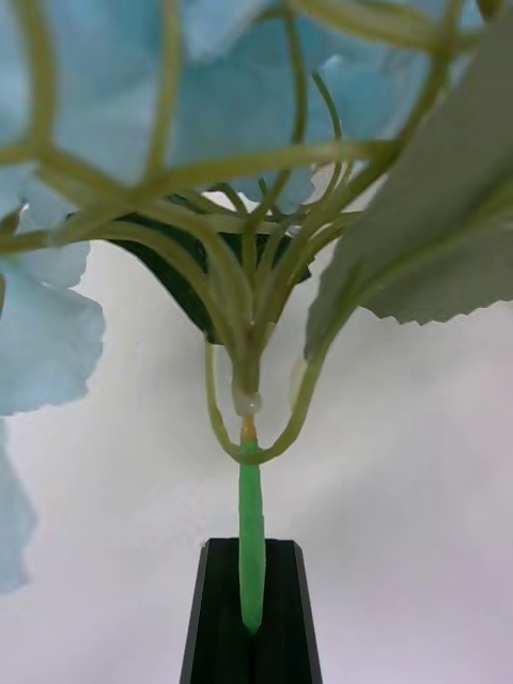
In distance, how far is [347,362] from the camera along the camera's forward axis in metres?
0.184

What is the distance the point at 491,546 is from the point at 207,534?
0.431 ft

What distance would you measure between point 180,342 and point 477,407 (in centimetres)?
13.7

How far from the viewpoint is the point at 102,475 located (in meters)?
0.174

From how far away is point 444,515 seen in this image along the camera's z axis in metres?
0.190

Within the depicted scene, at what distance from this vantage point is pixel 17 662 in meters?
0.172

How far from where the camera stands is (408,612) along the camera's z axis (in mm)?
189

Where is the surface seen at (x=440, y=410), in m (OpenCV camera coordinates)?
(0.084, 0.031, 0.189)

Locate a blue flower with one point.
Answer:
[249,321]

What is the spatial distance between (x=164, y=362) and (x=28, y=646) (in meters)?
0.131

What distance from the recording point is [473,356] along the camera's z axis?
190 mm

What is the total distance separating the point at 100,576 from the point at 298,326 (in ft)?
0.441

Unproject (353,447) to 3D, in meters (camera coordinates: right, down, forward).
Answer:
(0.044, 0.046, 0.185)

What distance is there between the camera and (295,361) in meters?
0.180

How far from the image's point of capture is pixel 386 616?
0.617 feet
